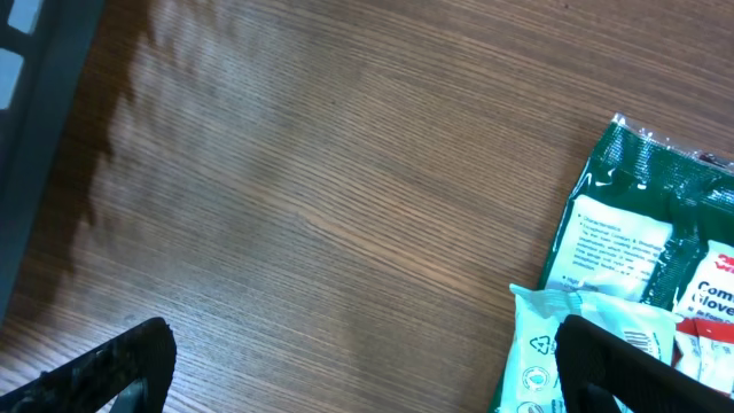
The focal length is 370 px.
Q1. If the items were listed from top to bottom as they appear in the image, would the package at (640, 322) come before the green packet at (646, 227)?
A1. no

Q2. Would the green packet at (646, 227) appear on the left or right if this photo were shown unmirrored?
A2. right

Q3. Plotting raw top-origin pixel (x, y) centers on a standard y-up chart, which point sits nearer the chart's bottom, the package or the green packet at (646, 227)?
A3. the green packet

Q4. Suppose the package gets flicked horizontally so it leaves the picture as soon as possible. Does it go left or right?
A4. right

